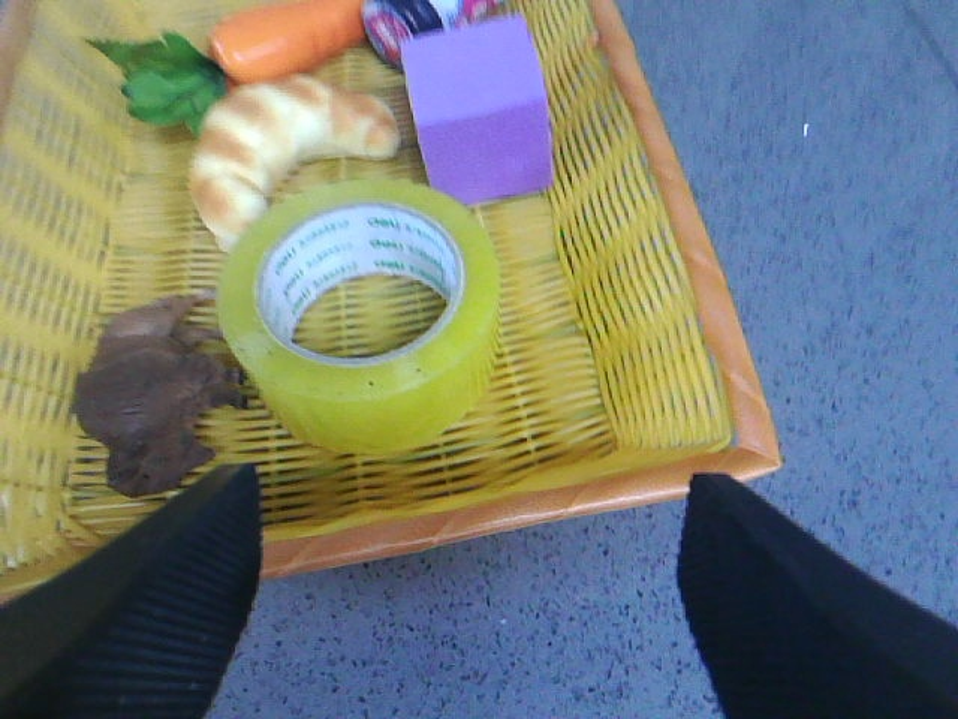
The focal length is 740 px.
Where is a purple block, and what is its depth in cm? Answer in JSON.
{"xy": [479, 110], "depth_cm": 32.0}
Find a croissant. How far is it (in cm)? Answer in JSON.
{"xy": [277, 134], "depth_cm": 35.3}
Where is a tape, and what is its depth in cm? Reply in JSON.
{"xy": [362, 310], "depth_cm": 33.5}
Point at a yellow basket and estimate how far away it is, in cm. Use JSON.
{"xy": [659, 300], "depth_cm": 29.1}
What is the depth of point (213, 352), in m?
0.301
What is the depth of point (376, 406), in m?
0.264
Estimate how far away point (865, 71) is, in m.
0.436
